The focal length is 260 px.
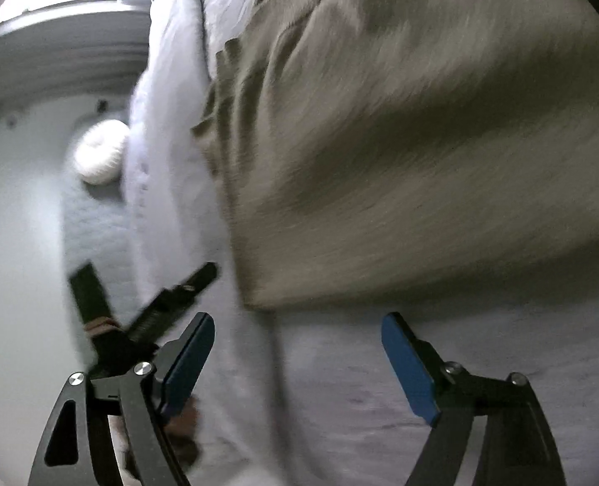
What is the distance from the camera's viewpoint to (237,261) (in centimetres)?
22.8

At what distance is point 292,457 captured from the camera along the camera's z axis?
21.8 cm

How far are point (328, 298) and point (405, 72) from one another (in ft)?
0.411

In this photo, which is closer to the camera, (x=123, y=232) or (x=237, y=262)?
(x=237, y=262)

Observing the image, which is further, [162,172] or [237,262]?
[162,172]

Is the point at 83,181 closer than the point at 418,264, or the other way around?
the point at 418,264

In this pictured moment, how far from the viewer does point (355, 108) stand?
120 millimetres

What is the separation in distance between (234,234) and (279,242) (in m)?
0.068

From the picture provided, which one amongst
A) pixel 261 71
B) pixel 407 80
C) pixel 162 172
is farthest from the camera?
pixel 162 172

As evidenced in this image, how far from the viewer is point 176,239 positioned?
390 millimetres

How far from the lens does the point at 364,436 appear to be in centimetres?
14.3

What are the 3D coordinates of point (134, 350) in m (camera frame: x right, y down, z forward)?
(-0.137, 0.089, 0.167)

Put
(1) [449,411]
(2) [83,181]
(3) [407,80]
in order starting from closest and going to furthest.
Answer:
(1) [449,411] < (3) [407,80] < (2) [83,181]

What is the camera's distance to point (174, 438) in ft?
0.556

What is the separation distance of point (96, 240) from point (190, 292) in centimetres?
123.9

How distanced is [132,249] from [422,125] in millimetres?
1217

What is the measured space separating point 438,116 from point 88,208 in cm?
150.9

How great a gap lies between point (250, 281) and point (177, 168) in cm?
24.1

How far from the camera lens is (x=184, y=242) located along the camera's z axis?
0.359 metres

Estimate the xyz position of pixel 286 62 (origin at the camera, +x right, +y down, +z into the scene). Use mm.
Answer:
(-9, -138, 159)

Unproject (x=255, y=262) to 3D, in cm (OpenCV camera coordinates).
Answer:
(-3.6, 1.6, 20.7)

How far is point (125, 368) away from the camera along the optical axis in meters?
0.156

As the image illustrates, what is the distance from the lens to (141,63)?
1.339m
